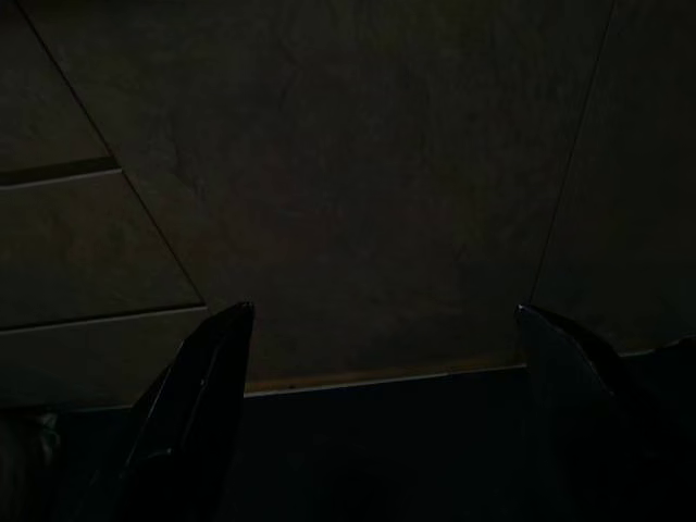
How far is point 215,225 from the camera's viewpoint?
0.557m

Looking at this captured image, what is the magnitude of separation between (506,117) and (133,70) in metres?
0.378

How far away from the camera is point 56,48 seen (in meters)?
0.396

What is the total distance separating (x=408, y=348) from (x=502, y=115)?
46.5 cm

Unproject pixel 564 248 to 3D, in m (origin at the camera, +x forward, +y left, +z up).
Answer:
(0.619, -0.312, 0.001)

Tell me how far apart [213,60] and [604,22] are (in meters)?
0.364

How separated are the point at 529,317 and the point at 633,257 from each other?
2.160ft

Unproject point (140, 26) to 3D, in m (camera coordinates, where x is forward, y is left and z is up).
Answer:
(0.386, 0.182, 0.197)

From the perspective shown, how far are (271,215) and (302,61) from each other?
0.656ft

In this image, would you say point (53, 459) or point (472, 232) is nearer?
point (472, 232)

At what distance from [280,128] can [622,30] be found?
0.343 meters

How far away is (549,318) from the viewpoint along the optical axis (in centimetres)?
9.8

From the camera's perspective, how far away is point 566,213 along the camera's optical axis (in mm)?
572

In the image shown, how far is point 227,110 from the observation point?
0.445m

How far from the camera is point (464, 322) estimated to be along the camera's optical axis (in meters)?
0.741

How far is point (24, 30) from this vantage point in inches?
15.17

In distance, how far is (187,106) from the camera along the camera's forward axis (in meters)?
0.441

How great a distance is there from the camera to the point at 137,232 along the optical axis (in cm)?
56.1

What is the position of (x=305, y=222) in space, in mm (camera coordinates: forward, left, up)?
(561, 53, 34)

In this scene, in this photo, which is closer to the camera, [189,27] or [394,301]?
[189,27]

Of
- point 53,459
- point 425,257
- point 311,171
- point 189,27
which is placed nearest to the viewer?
point 189,27

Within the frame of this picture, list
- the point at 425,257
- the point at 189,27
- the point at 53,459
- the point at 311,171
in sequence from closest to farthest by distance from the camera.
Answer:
the point at 189,27
the point at 311,171
the point at 425,257
the point at 53,459
